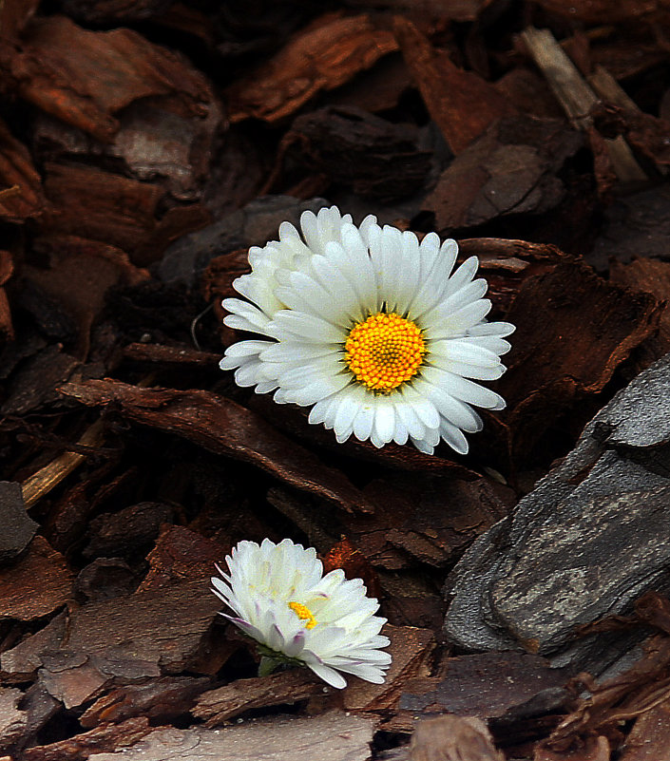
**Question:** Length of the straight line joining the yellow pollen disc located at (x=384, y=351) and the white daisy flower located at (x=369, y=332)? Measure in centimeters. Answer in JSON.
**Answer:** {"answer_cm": 0.3}

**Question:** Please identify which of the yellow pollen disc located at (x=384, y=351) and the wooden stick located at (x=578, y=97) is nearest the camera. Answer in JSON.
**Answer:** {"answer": "yellow pollen disc"}

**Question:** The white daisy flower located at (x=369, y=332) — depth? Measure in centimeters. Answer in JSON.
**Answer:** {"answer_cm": 13.9}

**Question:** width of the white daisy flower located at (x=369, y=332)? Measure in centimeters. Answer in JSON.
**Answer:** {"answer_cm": 3.0}

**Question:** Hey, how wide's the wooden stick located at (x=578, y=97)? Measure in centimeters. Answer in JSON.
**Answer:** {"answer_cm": 0.5}

